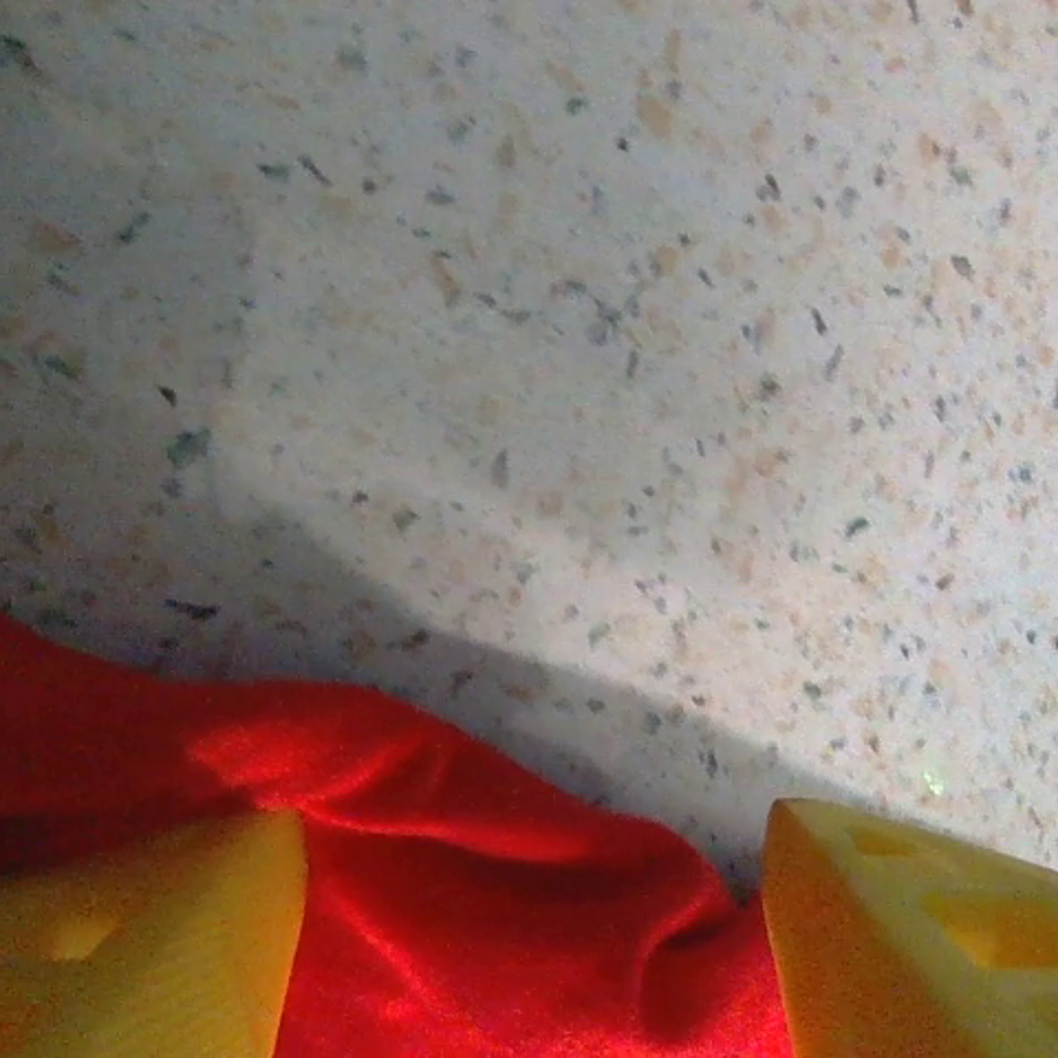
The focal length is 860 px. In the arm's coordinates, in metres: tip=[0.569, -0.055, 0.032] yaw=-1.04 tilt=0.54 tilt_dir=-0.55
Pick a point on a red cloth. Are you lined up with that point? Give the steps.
Red cloth: at (492, 915)
Spot straight below the gripper: (503, 811)
Error right in the image ≈ -0.001 m
Error up in the image ≈ -0.013 m
Image right, in the arm's axes = (cos(yaw), sin(yaw)) = (cos(-1.04), sin(-1.04)) = (0.506, -0.862)
Image up, in the arm's axes = (-sin(yaw), cos(yaw)) = (0.862, 0.506)
Move = error right × image right + error up × image up = -0.001 × (0.506, -0.862) + (-0.013) × (0.862, 0.506) = (-0.012, -0.006) m
Target = tip + move = (0.569, -0.055) + (-0.012, -0.006) = (0.557, -0.061) m
Length of the move = √((-0.012)² + (-0.006)²) = 0.013 m
Lined up (within 0.02 m)? 0.013 < 0.02, so yes
